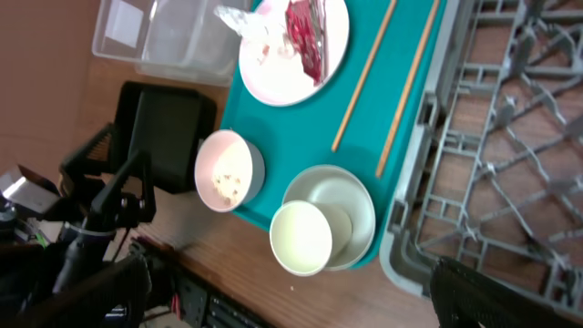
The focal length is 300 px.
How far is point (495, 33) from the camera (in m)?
0.30
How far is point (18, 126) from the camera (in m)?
0.75
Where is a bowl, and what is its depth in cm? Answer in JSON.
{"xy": [230, 165], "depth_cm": 47.5}
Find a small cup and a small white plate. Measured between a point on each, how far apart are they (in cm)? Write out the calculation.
Small cup: pixel (311, 230), depth ≈ 31.2 cm
Small white plate: pixel (324, 185), depth ≈ 38.2 cm
Gap in the image plane ≈ 4.8 cm
Depth gap = 38.2 − 31.2 = 7.0 cm
Total distance = √(gap in the image plane² + depth gap²) = √(4.8² + 7.0²) = 8.5 cm
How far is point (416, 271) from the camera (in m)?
0.25
